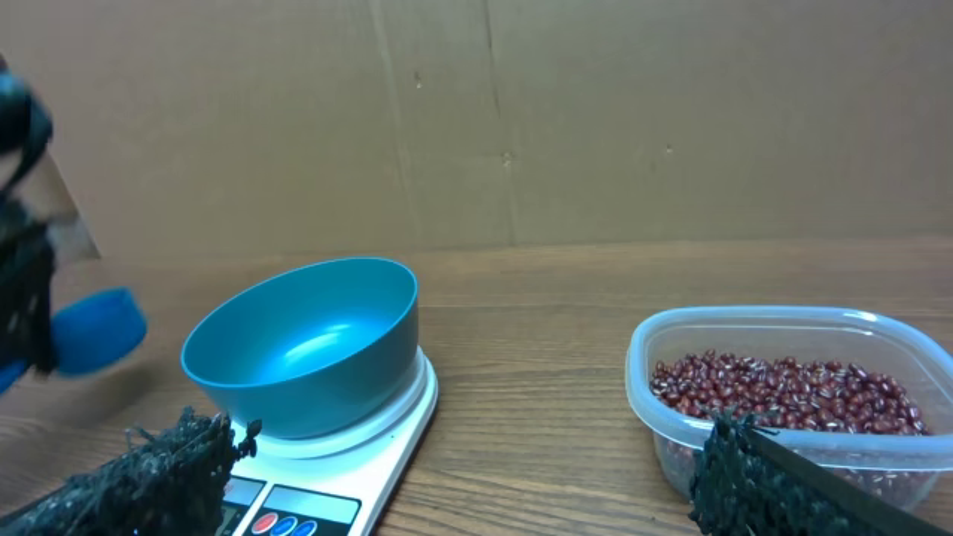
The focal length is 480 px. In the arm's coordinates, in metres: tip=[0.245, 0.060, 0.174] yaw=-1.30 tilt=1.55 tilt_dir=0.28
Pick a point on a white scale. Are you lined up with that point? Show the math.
White scale: pixel (313, 489)
Where the gripper would land if lowered straight down: below the image
Error right in the image ≈ -0.129 m
Error up in the image ≈ 0.142 m
Image right, in the arm's axes = (cos(yaw), sin(yaw)) = (cos(-1.30), sin(-1.30)) = (0.267, -0.964)
Image up, in the arm's axes = (-sin(yaw), cos(yaw)) = (0.964, 0.267)
Move = error right × image right + error up × image up = -0.129 × (0.267, -0.964) + 0.142 × (0.964, 0.267) = (0.102, 0.162) m
Target = tip + move = (0.245, 0.060) + (0.102, 0.162) = (0.347, 0.222) m
Distance to move = √(0.102² + 0.162²) = 0.191 m
Lined up (within 0.02 m)? 0.191 ≥ 0.02, so no
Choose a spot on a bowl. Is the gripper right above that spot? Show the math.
Bowl: pixel (300, 355)
Where the gripper would land if lowered straight down: below the image
Error right in the image ≈ -0.172 m
Error up in the image ≈ 0.265 m
Image right, in the arm's axes = (cos(yaw), sin(yaw)) = (cos(-1.30), sin(-1.30)) = (0.267, -0.964)
Image up, in the arm's axes = (-sin(yaw), cos(yaw)) = (0.964, 0.267)
Move = error right × image right + error up × image up = -0.172 × (0.267, -0.964) + 0.265 × (0.964, 0.267) = (0.210, 0.237) m
Target = tip + move = (0.245, 0.060) + (0.210, 0.237) = (0.455, 0.297) m
Distance to move = √(0.210² + 0.237²) = 0.317 m
Lined up (within 0.02 m)? 0.317 ≥ 0.02, so no
